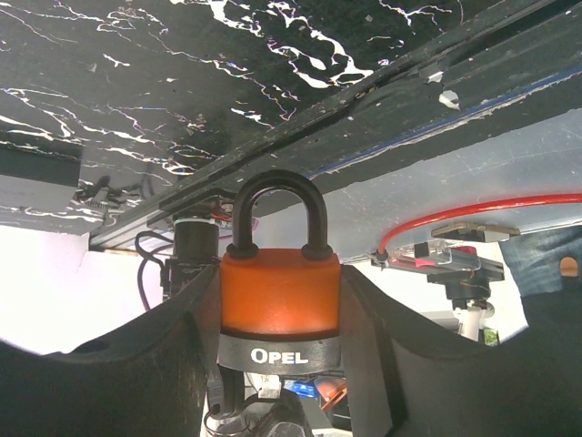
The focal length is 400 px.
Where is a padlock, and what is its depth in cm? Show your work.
Pixel: (280, 282)
Edges: (279, 374), (281, 170)
Size in the image = √((281 - 279)² + (374 - 170)²) = 204 px
Physical size ≈ 7.1 cm
Distance = focal length · physical size / size in the image = 400 · 7.1 / 204 = 13.9 cm
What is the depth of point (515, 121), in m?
0.327
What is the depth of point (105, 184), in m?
0.450
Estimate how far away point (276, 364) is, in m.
0.137
